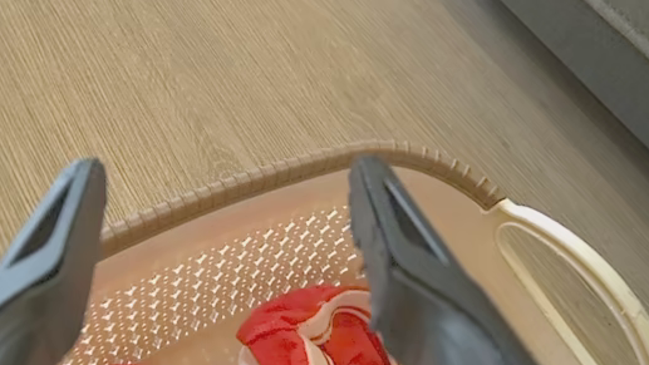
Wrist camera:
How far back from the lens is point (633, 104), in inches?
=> 19.4 inches
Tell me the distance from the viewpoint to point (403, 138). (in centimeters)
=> 50.9 centimeters
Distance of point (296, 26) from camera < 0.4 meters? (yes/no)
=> no
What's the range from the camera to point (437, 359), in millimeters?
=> 83 millimeters
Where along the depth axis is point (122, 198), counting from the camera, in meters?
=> 0.420 meters
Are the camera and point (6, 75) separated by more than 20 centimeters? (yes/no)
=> yes
